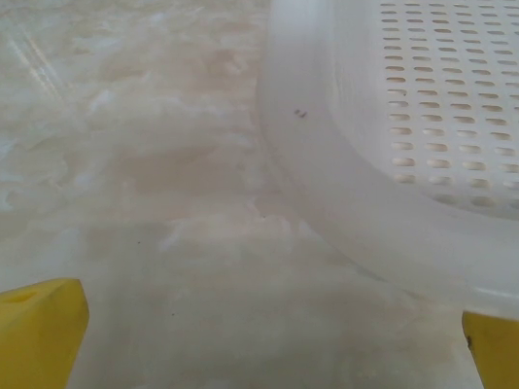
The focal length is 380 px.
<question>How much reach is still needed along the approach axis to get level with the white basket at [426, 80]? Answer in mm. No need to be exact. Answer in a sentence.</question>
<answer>It's 142 mm.</answer>
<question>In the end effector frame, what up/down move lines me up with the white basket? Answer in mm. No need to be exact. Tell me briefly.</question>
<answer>Around 19 mm up, I think.</answer>
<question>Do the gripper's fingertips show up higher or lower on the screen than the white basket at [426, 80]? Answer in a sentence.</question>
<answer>In the camera image, the gripper's fingertips appear lower than the white basket at [426, 80].</answer>
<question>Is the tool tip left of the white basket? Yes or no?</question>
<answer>yes</answer>
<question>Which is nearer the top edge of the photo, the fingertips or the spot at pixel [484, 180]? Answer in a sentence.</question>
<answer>The spot at pixel [484, 180] is nearer the top of the photo than the fingertips.</answer>
